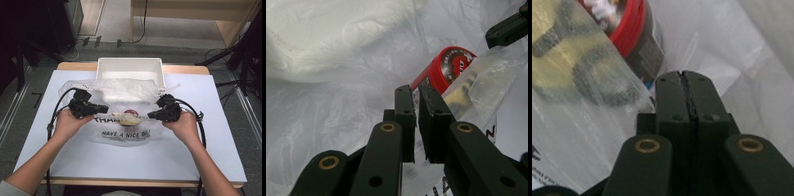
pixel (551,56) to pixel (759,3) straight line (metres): 0.146
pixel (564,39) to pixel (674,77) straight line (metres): 0.041
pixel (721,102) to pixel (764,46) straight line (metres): 0.112
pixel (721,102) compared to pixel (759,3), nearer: pixel (721,102)
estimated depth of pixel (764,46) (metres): 0.186
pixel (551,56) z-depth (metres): 0.094
